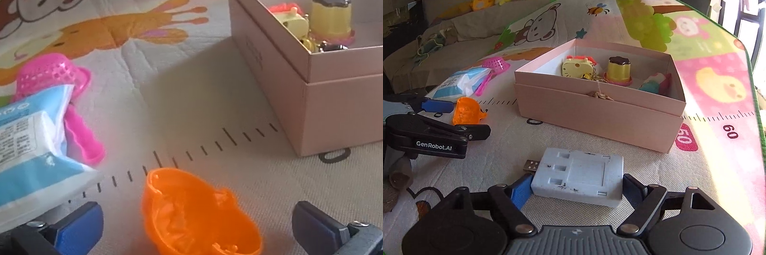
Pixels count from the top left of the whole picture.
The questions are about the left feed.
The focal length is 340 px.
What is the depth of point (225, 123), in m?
0.230
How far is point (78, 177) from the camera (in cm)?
16.7
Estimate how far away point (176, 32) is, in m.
0.361
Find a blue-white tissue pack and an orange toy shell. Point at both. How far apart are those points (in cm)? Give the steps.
Blue-white tissue pack: at (14, 160), depth ≈ 15.9 cm
Orange toy shell: at (195, 230), depth ≈ 13.4 cm
Difference across the image ≈ 9.8 cm
Depth difference = 15.9 - 13.4 = 2.5 cm
Total distance = √(difference across the image² + depth difference²) = √(9.8² + 2.5²) = 10.1 cm
